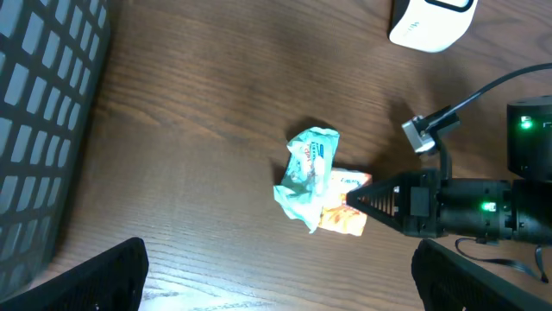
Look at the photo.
Is the strip of image to the left of the white barcode scanner wider than the strip to its right?
Answer: yes
Would shifting the white barcode scanner a little to the right in the picture bring it closer to the teal packet at <299, 193> there?
Answer: no
If a loop walks image rows from top to bottom, which of the teal packet at <299, 193> or the white barcode scanner does it hit first?
Answer: the white barcode scanner
